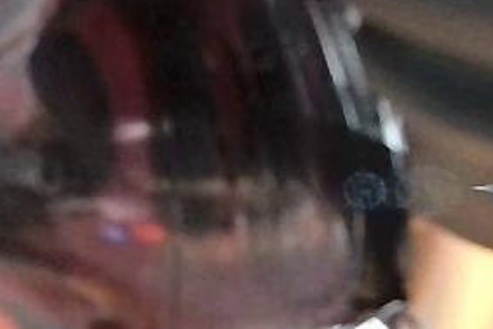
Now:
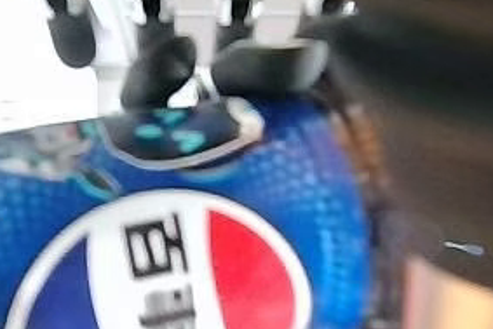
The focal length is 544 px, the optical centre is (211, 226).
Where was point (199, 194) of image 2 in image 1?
moved
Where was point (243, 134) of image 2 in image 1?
moved
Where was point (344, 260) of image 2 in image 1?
moved
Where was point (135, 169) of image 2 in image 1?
moved
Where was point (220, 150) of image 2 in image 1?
moved
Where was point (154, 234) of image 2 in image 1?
moved
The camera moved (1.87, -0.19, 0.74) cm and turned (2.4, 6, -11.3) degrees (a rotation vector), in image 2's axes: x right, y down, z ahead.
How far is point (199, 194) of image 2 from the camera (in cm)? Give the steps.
Same point in image 1: it moved, so can't triangulate
Estimated depth ≈ 8.4 cm
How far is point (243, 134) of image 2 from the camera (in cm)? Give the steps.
Same point in image 1: it moved, so can't triangulate
Estimated depth ≈ 8.9 cm
